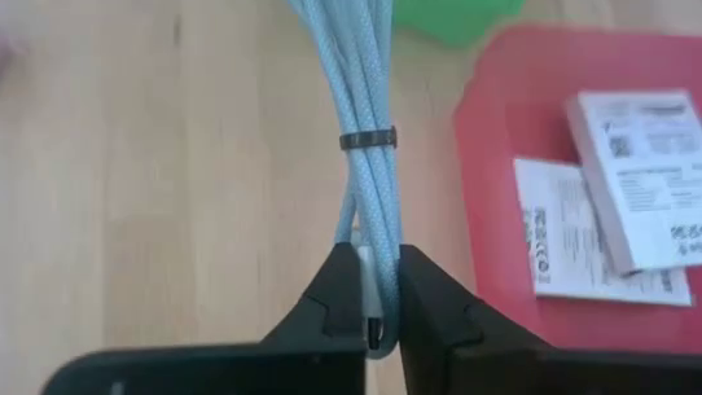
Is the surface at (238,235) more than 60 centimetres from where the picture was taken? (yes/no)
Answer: no
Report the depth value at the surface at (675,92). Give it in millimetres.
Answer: 289 millimetres or so.
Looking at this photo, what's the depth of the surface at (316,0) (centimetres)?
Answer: I'd say 10.0 centimetres.
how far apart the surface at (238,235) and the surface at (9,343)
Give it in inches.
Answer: It's about 4.8 inches.
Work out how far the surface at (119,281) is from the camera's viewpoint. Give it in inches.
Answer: Close to 8.6 inches.
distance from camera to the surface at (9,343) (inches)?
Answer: 7.9 inches.
